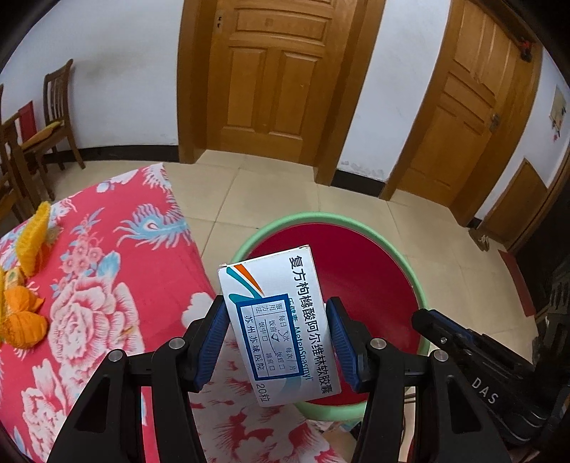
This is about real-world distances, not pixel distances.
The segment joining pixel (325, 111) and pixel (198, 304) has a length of 137.8 cm.
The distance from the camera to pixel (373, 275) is 31.2 cm.
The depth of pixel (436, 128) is 107.2 cm.
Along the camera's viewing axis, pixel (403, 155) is 110.4 cm out.
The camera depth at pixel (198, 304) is 16.7 cm.
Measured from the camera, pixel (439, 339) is 11.8 cm away.
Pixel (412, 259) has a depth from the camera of 104.6 cm.
